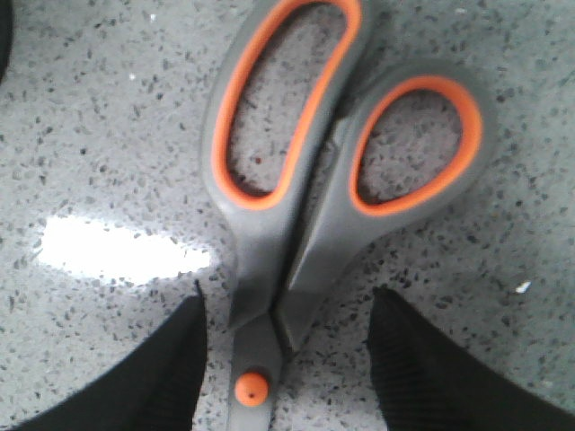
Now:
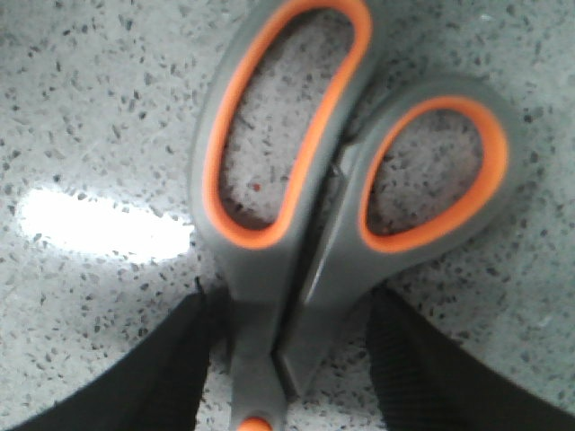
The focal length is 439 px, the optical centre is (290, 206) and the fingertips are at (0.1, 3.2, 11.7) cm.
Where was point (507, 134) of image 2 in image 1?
[482, 110]
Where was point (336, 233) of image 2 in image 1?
[329, 199]
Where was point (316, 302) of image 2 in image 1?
[310, 264]
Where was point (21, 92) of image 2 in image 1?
[56, 77]
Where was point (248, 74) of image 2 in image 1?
[252, 58]
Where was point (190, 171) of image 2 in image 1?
[199, 145]
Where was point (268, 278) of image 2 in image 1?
[267, 239]
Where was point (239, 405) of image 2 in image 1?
[239, 362]
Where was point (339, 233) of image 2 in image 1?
[331, 198]
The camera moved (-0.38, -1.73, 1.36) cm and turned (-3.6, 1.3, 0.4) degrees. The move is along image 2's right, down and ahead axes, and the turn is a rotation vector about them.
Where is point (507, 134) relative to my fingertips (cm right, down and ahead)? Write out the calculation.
Match in image 1: (482, 110)
Lens distortion: small
With the camera's turn undone = (482, 110) rotated by (3.6, -1.3, -0.4) degrees = (472, 80)
Shift in y = 80 - 134 = -54 px
Pixels from centre = 80 - 206 = -126 px
Depth = (focal length * move down - pixels from centre * move ahead) / shift = (439 * (-1.73) - (-126) * 1.36) / (-54) = (-759.47 - (-171.36)) / (-54) = -588.11 / (-54) = 10.9 cm
Right of the camera = (x - centre x) * depth / focal length = (507 - 290) * 10.9 / 439 = 5.4 cm
Down from the camera = (y - centre y) * depth / focal length = (134 - 206) * 10.9 / 439 = -1.8 cm
Offset = (right, down, depth) - fingertips = (5.4, -1.8, 10.9) - (0.1, 3.2, 11.7) = (5.3, -5.0, -0.8) cm
Between the fingers? no
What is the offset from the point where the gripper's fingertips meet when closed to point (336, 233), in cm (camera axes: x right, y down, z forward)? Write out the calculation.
Match in image 1: (329, 199)
Lens distortion: small
With the camera's turn undone = (329, 199) rotated by (3.6, -1.3, -0.4) degrees = (319, 171)
Shift in y = 171 - 233 = -62 px
Pixels from centre = 171 - 206 = -35 px
Depth = (focal length * move down - pixels from centre * move ahead) / shift = (439 * (-1.73) - (-35) * 1.36) / (-62) = (-759.47 - (-47.6)) / (-62) = -711.87 / (-62) = 11.5 cm
Right of the camera = (x - centre x) * depth / focal length = (336 - 290) * 11.5 / 439 = 1.2 cm
Down from the camera = (y - centre y) * depth / focal length = (233 - 206) * 11.5 / 439 = 0.7 cm
Offset = (right, down, depth) - fingertips = (1.2, 0.7, 11.5) - (0.1, 3.2, 11.7) = (1.1, -2.5, -0.2) cm
Between the fingers? no
